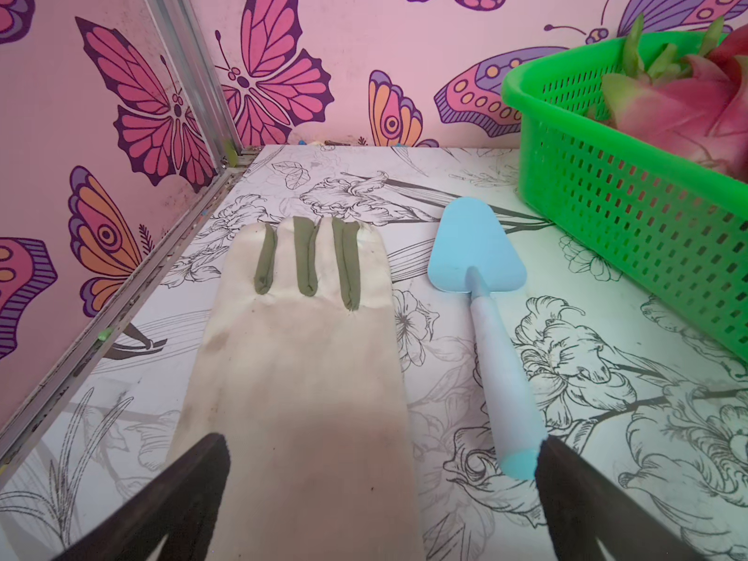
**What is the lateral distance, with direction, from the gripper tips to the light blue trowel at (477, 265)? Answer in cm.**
7.4 centimeters right, roughly.

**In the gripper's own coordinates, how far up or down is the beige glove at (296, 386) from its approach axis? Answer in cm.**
The up/down offset of the beige glove at (296, 386) from the tool axis, in the gripper's frame, is 5.4 centimeters down.

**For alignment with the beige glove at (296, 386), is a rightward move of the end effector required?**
no

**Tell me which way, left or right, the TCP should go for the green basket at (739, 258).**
Right.

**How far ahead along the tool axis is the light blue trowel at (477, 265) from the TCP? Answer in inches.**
6.4 inches forward.

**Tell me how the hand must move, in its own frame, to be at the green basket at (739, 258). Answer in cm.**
You'd move 18.9 centimeters right, 2.0 centimeters up and 9.0 centimeters forward.

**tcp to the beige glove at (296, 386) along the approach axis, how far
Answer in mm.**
Looks like 79 millimeters.

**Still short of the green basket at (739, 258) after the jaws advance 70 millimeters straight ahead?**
yes

